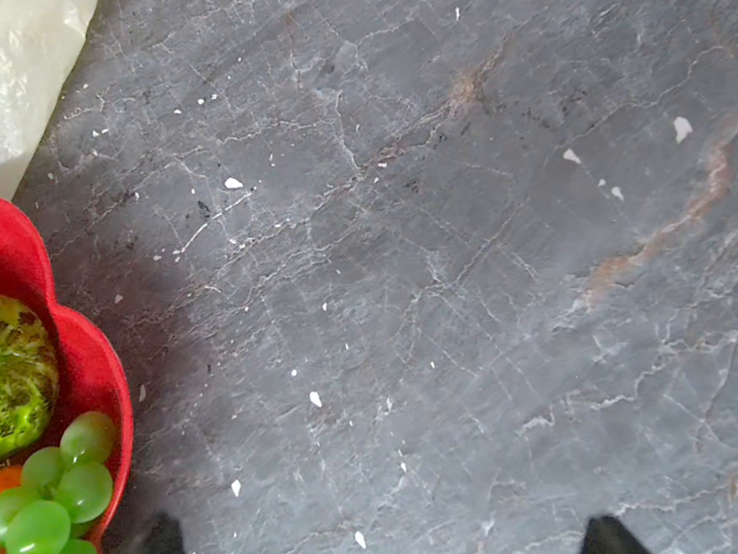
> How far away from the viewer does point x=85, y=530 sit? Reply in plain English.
Somewhere near 8.8 in.
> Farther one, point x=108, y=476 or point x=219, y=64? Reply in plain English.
Point x=219, y=64 is deeper.
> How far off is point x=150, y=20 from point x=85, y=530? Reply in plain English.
They're about 9.1 in apart.
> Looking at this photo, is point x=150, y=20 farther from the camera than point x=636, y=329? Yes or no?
yes
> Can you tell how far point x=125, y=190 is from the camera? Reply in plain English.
The depth is 11.5 in.
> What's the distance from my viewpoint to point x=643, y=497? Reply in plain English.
8.9 in, roughly.
